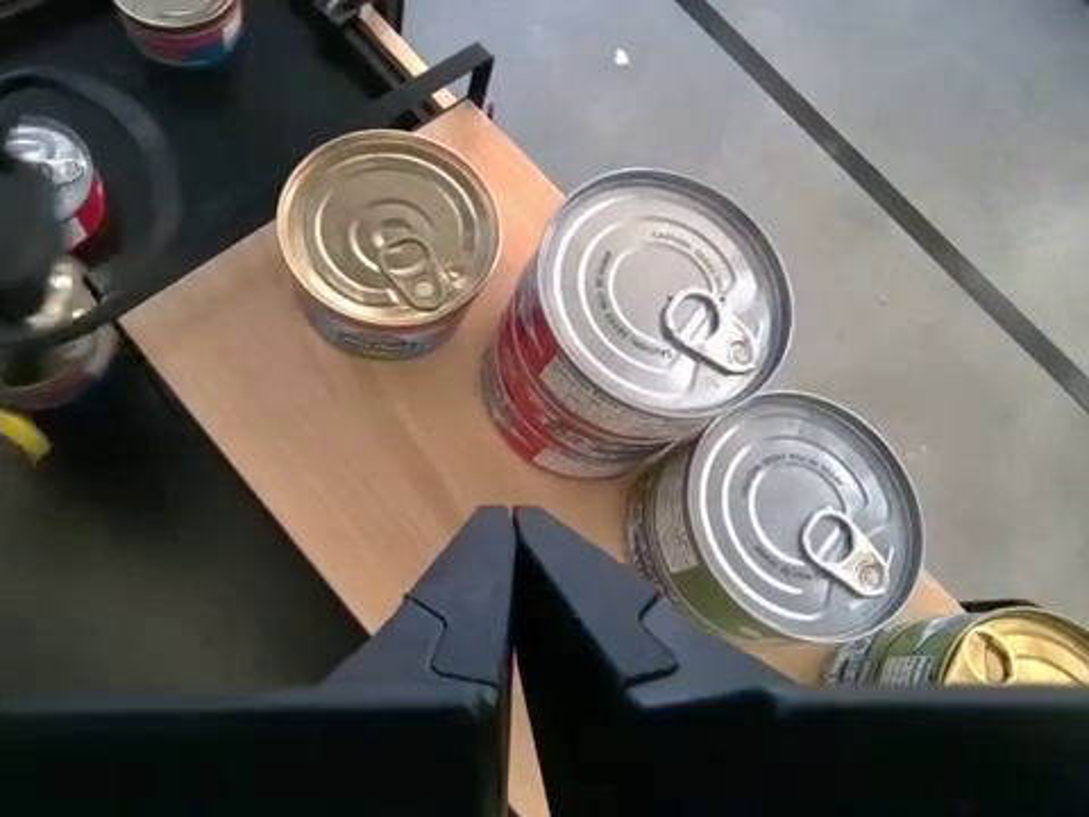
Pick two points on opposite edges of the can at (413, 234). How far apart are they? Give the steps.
True size ≈ 8.3 cm
Opposite edges: (293, 278), (496, 204)
Size in pixels = √((496 - 293)² + (278 - 204)²) = 216 px
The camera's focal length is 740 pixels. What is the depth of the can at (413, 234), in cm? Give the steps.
Depth = focal length × true size / size in pixels = 740 × 8.3 / 216 = 28.4 cm
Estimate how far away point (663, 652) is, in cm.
6.3
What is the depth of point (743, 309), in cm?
23.9
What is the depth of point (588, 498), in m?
0.311
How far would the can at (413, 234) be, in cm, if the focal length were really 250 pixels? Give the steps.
Depth = focal length × true size / size in pixels = 250 × 8.3 / 216 = 9.6 cm
